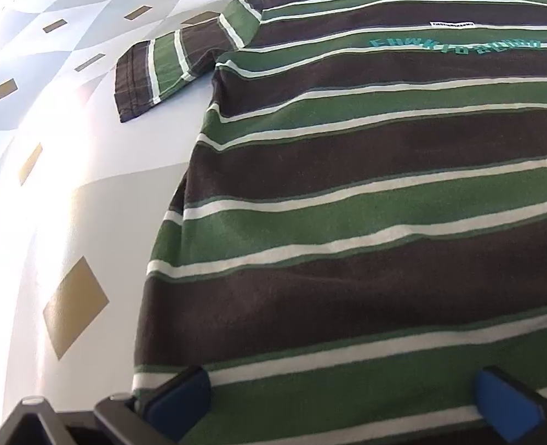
deeper object, the point at (336,164) vs the white-and-grey diamond-patterned cloth located at (6,205) = the white-and-grey diamond-patterned cloth located at (6,205)
est. distance the point at (301,136) to the point at (79,25) = 62.4 cm
larger camera distance the point at (221,293) or the point at (301,136) = the point at (301,136)
